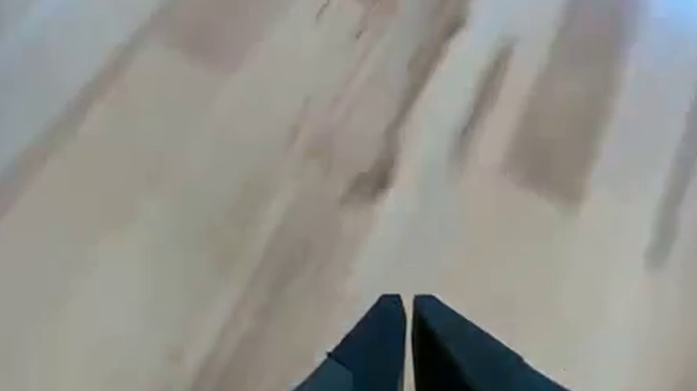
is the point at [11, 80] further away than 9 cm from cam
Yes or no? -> yes
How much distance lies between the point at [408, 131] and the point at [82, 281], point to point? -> 15.6 cm
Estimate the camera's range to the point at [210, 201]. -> 21.4 cm
